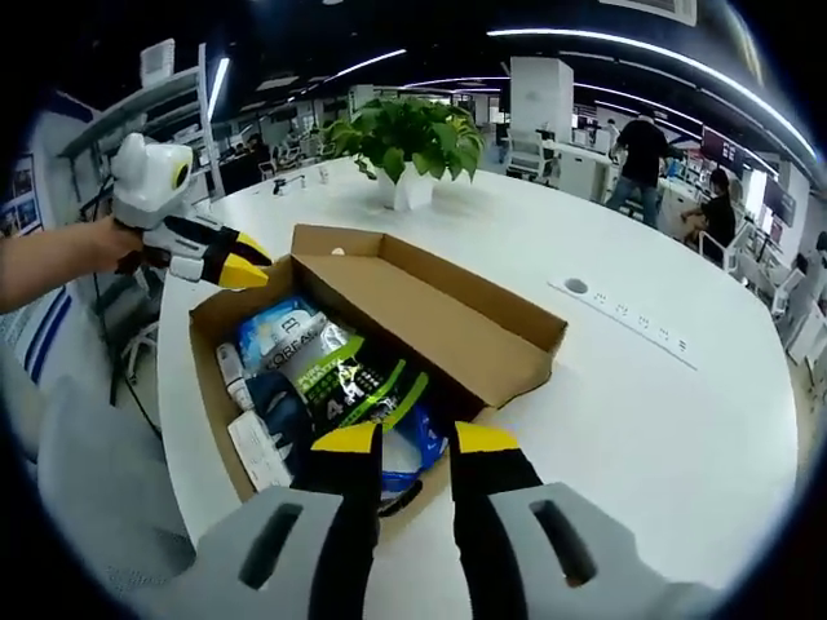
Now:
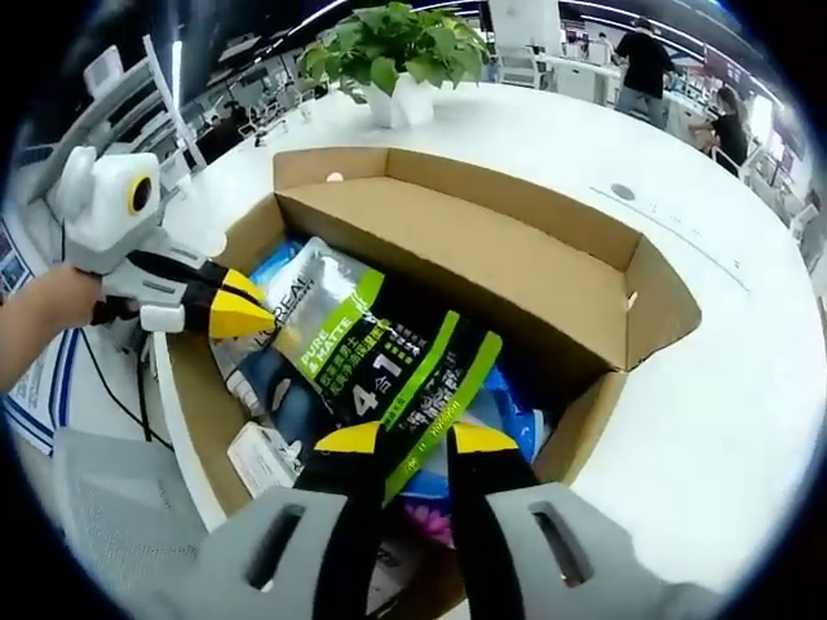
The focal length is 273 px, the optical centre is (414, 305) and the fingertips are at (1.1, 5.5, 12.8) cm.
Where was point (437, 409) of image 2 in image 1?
[381, 418]
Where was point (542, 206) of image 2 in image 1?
[492, 299]
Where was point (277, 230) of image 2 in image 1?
[287, 284]
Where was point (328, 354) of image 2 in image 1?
[318, 379]
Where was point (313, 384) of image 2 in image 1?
[302, 397]
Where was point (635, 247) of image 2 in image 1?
[558, 332]
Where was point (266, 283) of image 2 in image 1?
[274, 321]
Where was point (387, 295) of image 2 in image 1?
[360, 348]
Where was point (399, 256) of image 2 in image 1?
[372, 324]
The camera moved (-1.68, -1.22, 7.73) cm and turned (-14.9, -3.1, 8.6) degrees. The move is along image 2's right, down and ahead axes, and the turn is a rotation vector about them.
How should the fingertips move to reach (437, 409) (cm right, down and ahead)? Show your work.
Match in image 1: (381, 418)
Lens distortion: too large to triangulate
Estimated depth ≈ 11.9 cm
Right of the camera ≈ 1.1 cm
Down from the camera ≈ 4.8 cm
Offset = (right, down, depth) − fingertips = (1.1, 4.8, 11.9) − (1.1, 5.5, 12.8) = (0.0, -0.7, -0.9) cm
Between the fingers? yes
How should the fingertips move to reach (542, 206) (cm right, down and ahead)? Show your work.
Match in image 1: (492, 299)
Lens distortion: too large to triangulate
Estimated depth ≈ 21.1 cm
Right of the camera ≈ 11.3 cm
Down from the camera ≈ -8.8 cm
Offset = (right, down, depth) − fingertips = (11.3, -8.8, 21.1) − (1.1, 5.5, 12.8) = (10.2, -14.3, 8.3) cm
Between the fingers? no
